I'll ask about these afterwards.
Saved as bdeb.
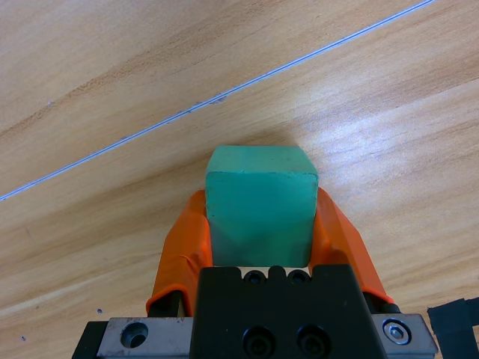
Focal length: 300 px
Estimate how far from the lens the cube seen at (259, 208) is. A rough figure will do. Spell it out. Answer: Eleven centimetres.
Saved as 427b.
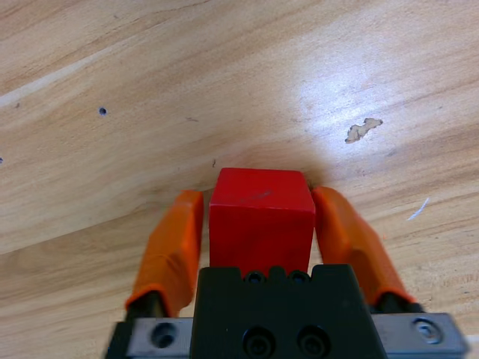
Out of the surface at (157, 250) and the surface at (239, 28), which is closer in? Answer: The surface at (157, 250).
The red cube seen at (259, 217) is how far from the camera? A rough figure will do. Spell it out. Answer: Eleven centimetres.
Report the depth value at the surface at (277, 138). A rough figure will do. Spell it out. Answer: Fourteen centimetres.
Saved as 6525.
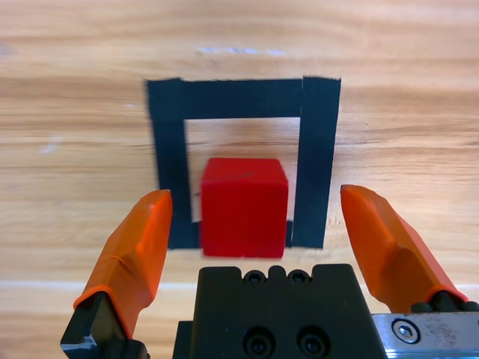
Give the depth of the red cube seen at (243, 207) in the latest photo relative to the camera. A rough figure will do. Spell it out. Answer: Thirteen centimetres.
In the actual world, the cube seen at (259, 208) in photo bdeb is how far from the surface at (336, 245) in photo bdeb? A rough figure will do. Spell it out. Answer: Three centimetres.
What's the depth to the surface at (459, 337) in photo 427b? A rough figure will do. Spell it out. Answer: Seven centimetres.
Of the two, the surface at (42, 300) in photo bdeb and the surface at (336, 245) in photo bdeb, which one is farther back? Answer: The surface at (42, 300) in photo bdeb.
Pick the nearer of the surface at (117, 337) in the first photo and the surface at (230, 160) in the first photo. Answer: The surface at (117, 337) in the first photo.
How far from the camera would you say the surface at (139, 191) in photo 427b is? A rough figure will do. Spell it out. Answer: Sixteen centimetres.
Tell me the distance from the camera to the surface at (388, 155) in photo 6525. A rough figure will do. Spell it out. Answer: Seventeen centimetres.
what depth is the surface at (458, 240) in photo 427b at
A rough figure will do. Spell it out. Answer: Fifteen centimetres.
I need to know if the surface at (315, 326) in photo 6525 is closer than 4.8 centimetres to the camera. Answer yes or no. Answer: No.
